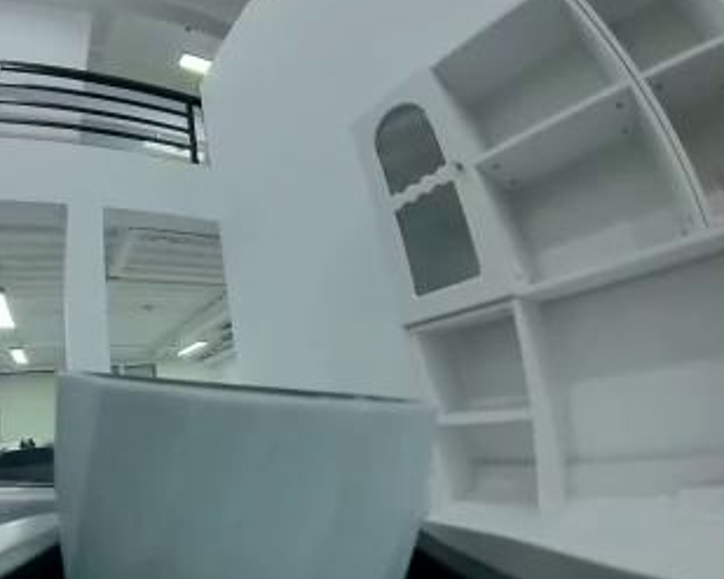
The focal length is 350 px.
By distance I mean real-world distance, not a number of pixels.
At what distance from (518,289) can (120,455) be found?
834mm

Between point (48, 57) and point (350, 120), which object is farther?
point (48, 57)

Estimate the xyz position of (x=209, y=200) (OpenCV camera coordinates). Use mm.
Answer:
(-999, -644, 2281)

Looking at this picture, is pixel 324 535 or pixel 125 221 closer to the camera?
pixel 324 535

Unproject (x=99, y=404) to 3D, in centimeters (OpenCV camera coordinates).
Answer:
(-4.6, 2.0, 4.9)

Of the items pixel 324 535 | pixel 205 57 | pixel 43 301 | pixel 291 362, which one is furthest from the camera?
pixel 205 57

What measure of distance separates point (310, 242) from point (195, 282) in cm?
248.0

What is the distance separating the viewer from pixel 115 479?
46 millimetres

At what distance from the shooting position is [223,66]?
2385 mm

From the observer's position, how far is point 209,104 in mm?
2546

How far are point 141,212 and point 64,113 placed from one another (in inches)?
43.06

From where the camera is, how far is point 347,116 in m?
1.48

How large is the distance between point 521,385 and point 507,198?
19.39 inches

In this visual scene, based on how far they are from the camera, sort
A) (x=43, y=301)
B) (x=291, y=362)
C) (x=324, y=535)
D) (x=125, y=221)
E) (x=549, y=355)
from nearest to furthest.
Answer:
1. (x=324, y=535)
2. (x=549, y=355)
3. (x=291, y=362)
4. (x=125, y=221)
5. (x=43, y=301)

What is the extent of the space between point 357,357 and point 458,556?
131.4cm

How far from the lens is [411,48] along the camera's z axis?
126.4 centimetres

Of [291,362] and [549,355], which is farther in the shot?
[291,362]

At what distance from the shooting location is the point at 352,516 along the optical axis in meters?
0.06

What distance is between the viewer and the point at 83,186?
64.07 inches

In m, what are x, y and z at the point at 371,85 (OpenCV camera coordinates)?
(0.075, -0.803, 1.399)

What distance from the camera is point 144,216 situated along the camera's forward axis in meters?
1.93

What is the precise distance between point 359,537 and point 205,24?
4628 millimetres

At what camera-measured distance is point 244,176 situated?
2.07 meters
